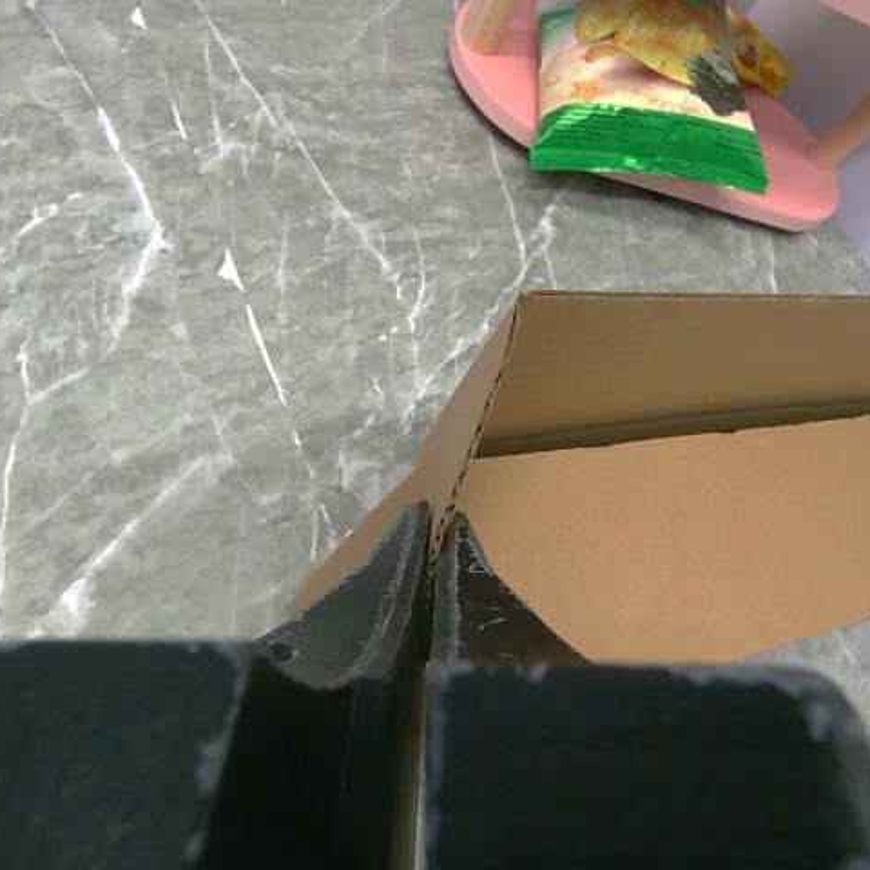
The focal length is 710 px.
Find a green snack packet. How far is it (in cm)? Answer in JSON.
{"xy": [640, 89], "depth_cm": 47.3}
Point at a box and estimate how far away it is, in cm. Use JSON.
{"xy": [700, 479], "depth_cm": 19.5}
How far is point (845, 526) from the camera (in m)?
0.206
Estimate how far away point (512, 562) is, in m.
0.169
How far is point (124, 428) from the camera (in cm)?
32.6
